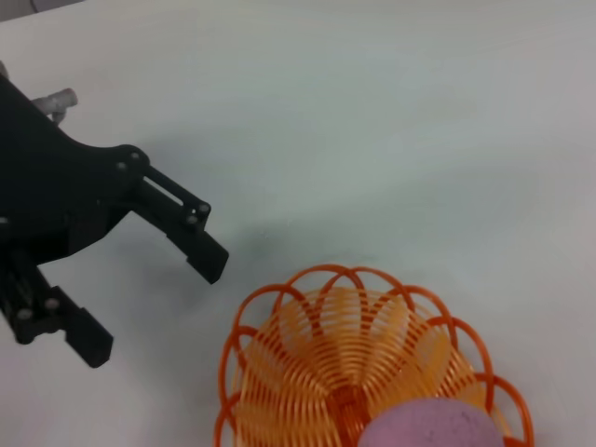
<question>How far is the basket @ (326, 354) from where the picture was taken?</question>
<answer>11.2 inches, roughly.</answer>
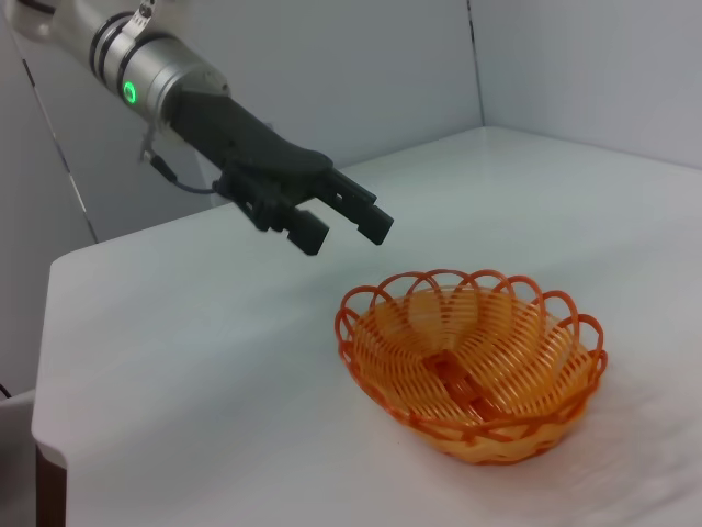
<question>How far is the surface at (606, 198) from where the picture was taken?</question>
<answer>23.9 inches, roughly.</answer>
